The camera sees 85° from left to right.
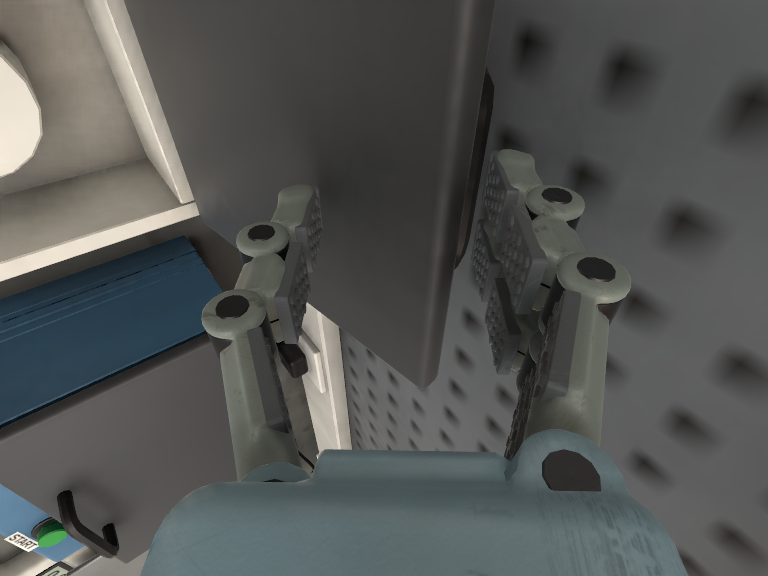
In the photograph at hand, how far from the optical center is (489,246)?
0.14 m

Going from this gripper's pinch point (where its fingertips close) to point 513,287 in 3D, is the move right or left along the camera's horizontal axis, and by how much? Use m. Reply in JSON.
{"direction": "right", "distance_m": 0.028}

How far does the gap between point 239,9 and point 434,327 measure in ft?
0.43

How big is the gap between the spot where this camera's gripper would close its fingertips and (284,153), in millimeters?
61

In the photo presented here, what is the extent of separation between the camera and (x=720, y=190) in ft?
0.41

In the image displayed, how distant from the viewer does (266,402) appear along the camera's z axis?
8.2 cm

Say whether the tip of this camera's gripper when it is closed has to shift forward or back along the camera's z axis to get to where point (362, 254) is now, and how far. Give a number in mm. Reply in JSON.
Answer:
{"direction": "forward", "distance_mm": 23}

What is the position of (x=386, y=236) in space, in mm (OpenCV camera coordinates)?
(1, -18, 150)

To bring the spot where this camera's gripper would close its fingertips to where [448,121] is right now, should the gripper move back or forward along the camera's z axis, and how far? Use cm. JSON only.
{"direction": "back", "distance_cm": 3.7}

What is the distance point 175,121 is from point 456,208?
7.27 inches

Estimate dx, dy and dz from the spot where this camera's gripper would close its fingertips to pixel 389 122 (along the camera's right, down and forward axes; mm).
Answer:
(-4, -25, -23)

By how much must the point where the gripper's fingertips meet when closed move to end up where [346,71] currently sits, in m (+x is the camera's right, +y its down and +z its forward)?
(-0.017, -0.040, -0.021)

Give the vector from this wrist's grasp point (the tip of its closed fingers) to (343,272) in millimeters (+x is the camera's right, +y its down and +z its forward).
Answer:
(-24, 16, 41)

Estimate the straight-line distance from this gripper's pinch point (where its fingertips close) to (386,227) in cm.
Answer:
0.6

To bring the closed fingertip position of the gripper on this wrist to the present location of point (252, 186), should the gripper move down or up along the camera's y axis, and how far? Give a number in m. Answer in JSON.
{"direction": "up", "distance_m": 0.027}

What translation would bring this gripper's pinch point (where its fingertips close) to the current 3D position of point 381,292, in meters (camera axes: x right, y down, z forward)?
(-0.007, 0.025, 0.028)

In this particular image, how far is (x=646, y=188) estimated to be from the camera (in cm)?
14.4

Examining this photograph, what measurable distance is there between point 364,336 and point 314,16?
131 mm

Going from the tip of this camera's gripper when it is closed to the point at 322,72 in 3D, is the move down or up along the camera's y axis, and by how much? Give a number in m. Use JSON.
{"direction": "up", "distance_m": 0.044}

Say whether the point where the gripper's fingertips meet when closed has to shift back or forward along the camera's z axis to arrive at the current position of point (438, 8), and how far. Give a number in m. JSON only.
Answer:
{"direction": "back", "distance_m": 0.050}
